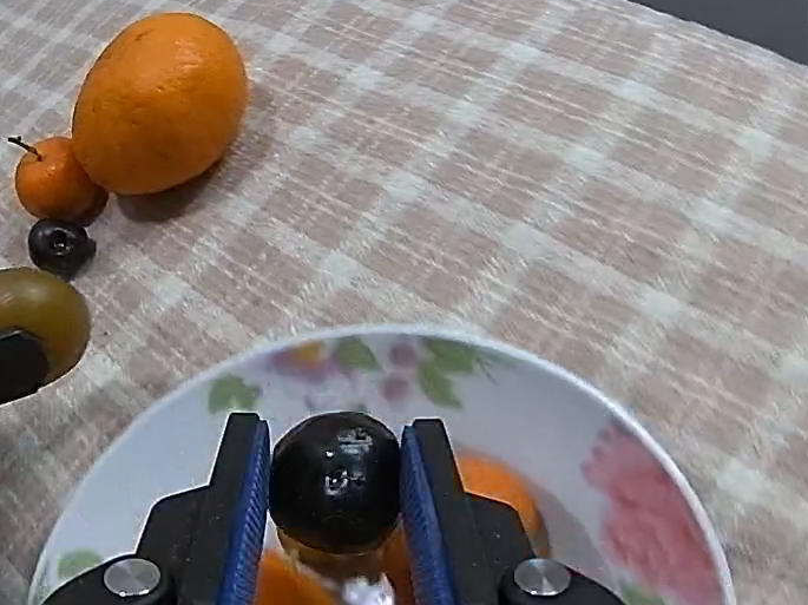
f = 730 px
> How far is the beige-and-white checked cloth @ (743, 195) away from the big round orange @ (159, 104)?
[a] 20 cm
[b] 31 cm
a
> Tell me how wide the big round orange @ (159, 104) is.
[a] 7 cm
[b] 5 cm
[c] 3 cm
a
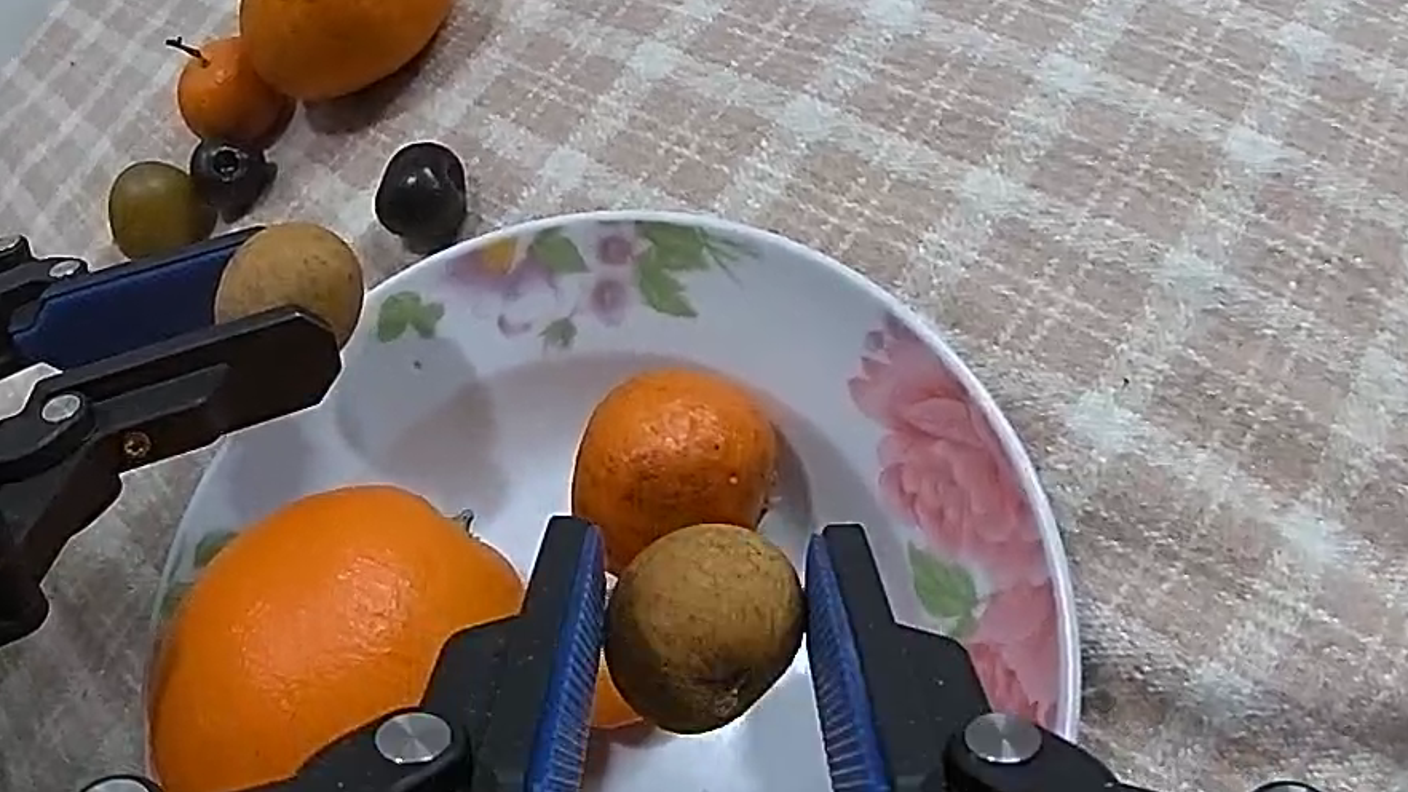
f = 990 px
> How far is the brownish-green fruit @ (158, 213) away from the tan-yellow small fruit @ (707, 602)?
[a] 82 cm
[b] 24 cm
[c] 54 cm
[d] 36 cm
b
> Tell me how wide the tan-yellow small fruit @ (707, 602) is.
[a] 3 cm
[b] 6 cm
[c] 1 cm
a
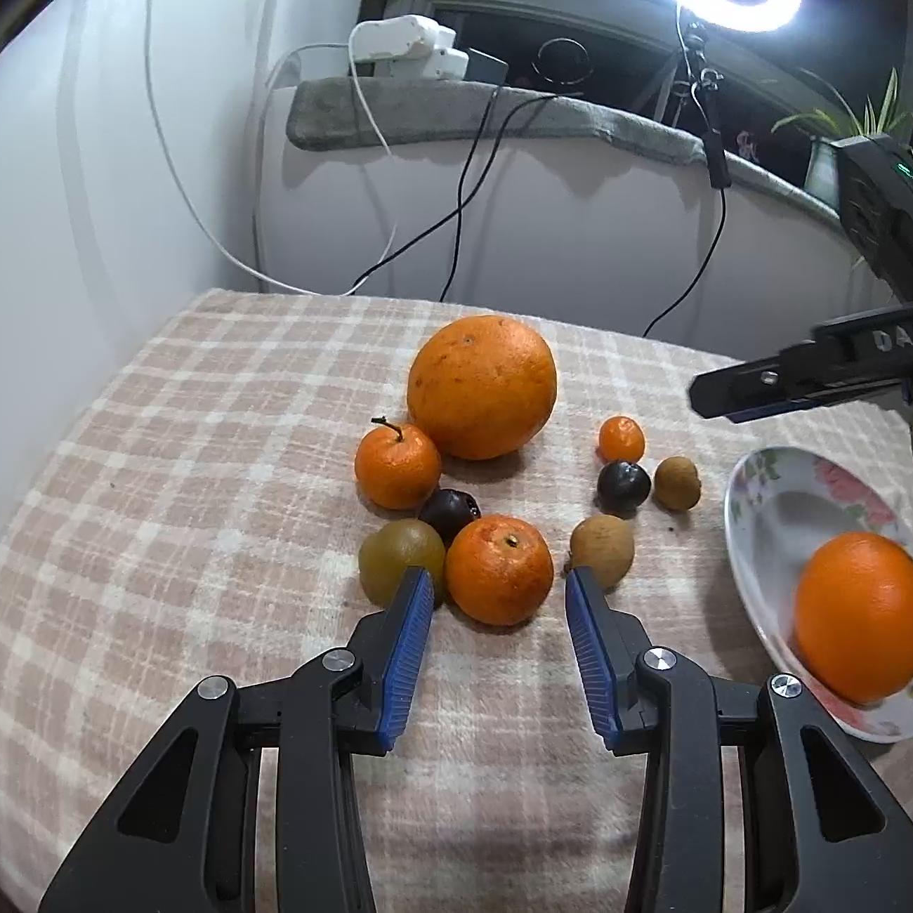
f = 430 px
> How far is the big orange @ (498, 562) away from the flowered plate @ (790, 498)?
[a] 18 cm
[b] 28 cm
a
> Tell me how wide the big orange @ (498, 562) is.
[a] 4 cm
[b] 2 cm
a
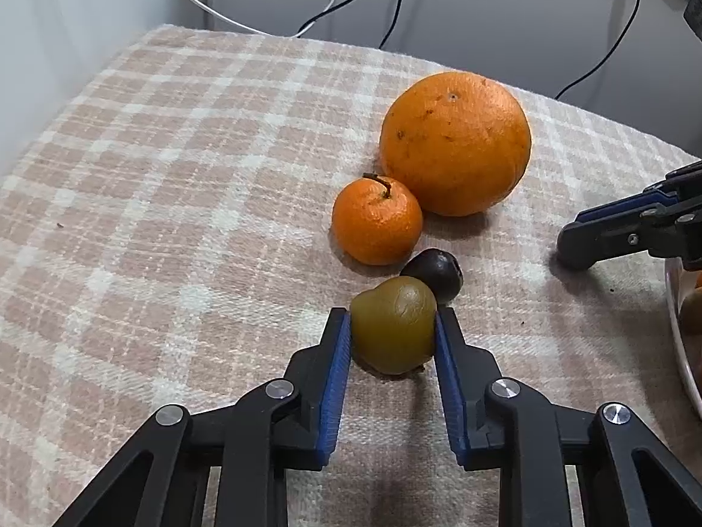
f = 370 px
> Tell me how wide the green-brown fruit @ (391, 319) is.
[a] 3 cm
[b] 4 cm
a
